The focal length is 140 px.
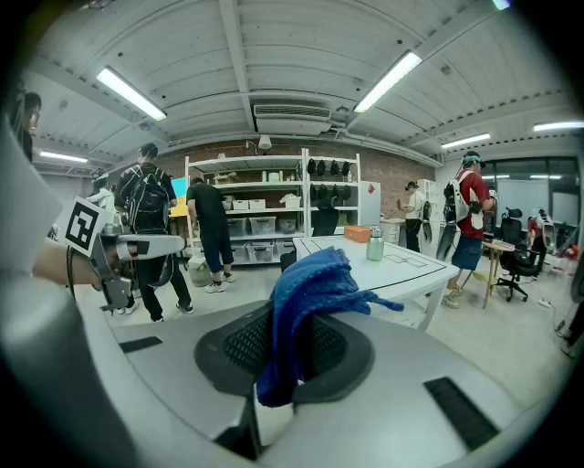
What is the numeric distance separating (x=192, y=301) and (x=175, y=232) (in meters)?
1.772

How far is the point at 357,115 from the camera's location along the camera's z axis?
1928mm

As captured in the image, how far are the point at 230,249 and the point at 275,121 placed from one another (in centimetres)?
226.9

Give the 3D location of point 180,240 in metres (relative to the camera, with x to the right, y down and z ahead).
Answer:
(-0.165, 0.011, 0.173)

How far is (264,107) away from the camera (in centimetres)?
174.6

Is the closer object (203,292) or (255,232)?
(203,292)

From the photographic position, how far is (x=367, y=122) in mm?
2276

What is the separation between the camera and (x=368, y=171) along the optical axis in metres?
2.971

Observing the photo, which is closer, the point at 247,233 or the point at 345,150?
the point at 247,233

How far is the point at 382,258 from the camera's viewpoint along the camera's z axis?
21.78 inches

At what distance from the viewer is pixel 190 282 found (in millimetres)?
1827

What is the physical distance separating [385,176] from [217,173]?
4.012 m

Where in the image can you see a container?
(374, 245)

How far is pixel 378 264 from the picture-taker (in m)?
0.493

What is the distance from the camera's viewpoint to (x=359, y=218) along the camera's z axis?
7.780ft

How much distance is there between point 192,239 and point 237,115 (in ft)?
8.087

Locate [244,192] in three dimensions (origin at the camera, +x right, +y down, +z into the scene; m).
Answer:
(-0.948, -0.823, 2.642)

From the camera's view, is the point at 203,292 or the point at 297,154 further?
the point at 297,154

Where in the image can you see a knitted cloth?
[306,297]
